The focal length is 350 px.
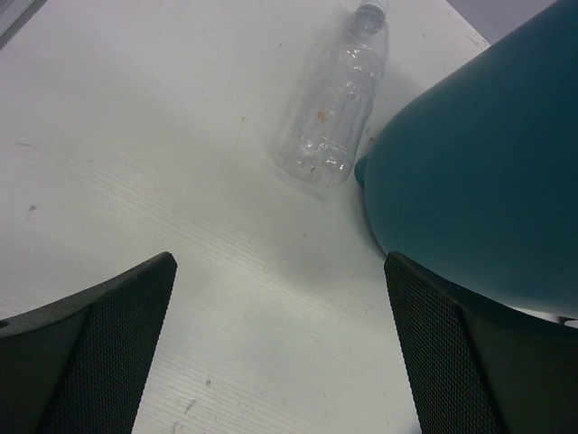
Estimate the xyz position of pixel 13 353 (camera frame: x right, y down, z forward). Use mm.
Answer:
(-62, 29, 77)

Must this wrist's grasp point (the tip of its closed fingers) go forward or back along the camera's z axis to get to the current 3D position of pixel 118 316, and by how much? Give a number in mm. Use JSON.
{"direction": "back", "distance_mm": 34}

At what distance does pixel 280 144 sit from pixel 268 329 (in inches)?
6.83

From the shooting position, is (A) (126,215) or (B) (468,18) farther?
(B) (468,18)

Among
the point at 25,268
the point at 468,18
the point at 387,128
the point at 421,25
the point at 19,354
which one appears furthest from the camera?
the point at 468,18

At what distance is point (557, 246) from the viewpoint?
0.599 ft

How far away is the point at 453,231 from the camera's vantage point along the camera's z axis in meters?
0.246

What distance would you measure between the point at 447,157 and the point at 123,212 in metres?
0.248

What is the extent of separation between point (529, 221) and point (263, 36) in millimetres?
288

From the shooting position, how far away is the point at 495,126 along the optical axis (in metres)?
0.201

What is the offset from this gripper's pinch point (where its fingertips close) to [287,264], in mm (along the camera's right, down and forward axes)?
(1, 17, 182)

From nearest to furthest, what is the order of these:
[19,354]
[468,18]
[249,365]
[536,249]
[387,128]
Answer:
1. [19,354]
2. [536,249]
3. [249,365]
4. [387,128]
5. [468,18]

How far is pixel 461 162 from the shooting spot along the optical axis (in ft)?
0.751

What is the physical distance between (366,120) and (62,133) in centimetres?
26.3

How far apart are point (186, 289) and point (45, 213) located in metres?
0.119

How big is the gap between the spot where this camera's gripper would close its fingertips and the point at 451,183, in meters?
0.155

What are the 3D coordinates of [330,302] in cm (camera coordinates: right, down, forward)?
(3.5, 8.0, 34.3)

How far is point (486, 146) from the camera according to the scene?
209mm

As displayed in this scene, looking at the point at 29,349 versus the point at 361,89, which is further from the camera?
the point at 361,89

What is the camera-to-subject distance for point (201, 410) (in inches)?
11.27

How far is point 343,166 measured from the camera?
0.321 m

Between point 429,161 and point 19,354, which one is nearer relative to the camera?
point 19,354

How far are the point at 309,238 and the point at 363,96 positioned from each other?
0.142 m

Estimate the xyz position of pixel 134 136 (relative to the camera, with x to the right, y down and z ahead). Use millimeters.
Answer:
(-134, -69, 291)

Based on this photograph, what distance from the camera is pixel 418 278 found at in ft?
0.350

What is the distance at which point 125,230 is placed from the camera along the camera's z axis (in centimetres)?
28.0

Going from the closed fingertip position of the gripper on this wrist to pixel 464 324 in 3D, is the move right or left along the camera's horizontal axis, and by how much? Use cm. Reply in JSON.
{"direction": "right", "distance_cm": 4.5}
